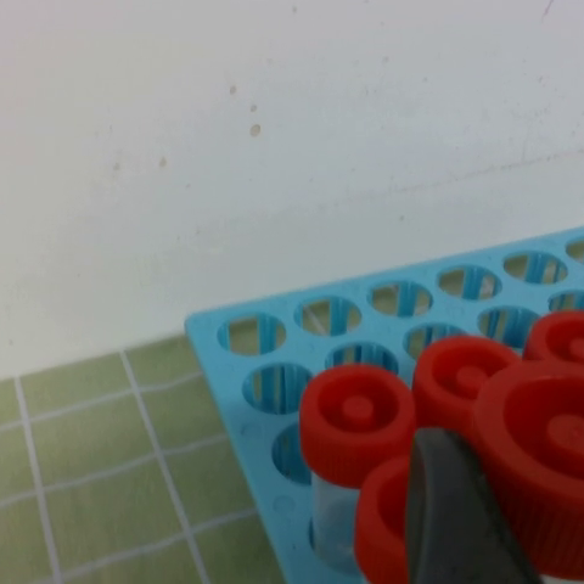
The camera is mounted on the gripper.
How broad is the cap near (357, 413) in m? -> around 0.028 m
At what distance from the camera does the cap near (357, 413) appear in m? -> around 0.186 m
